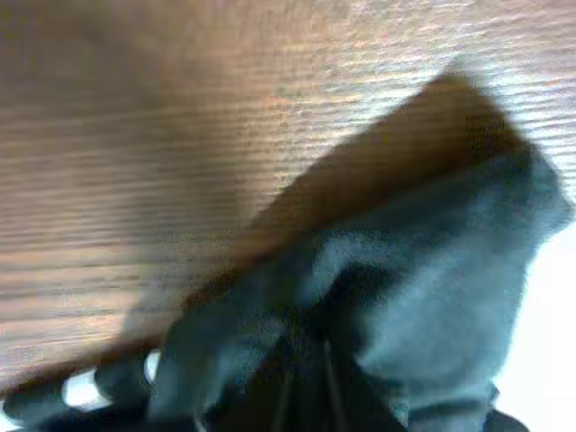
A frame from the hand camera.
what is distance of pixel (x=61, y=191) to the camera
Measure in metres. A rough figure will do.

0.11 m

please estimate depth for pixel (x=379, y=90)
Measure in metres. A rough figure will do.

0.10 m

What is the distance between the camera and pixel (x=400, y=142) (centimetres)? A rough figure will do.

11 cm

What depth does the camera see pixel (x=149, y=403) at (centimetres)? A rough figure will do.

14 cm

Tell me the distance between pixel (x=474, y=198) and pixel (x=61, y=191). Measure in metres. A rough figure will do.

0.11 m

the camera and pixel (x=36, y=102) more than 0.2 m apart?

no

